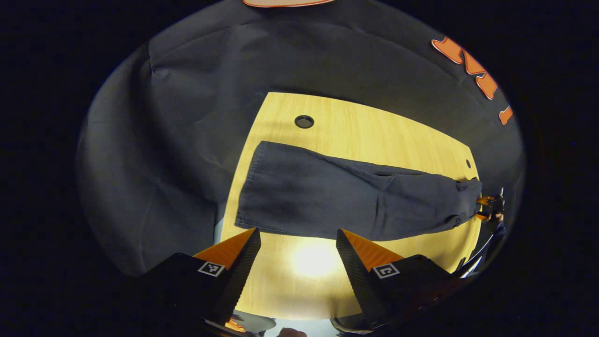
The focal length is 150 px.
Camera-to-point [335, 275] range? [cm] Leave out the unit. 20
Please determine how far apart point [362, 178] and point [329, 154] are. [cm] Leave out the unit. 9
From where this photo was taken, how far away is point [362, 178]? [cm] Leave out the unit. 28
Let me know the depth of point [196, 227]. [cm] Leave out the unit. 58
